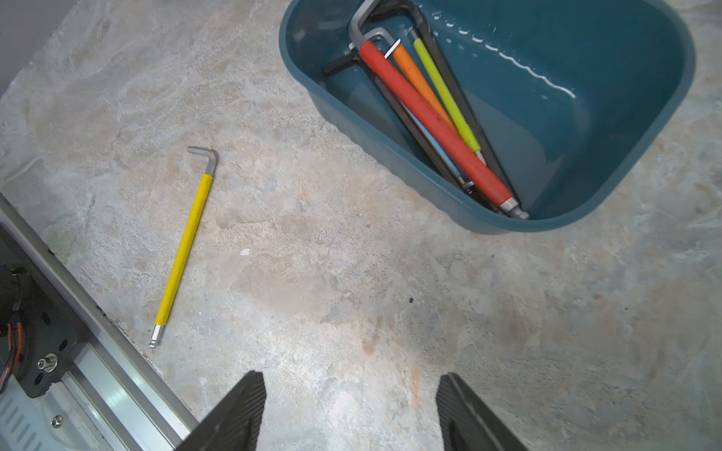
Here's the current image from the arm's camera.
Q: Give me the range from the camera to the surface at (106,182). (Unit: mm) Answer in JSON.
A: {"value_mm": 286}
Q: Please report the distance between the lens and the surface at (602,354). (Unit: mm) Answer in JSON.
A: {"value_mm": 180}
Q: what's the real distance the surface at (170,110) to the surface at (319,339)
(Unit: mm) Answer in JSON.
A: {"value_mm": 292}
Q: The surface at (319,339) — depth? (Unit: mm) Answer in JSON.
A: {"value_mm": 215}
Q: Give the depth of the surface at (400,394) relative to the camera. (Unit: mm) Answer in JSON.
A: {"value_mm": 197}
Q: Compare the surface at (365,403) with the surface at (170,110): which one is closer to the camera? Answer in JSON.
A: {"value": "surface at (365,403)"}
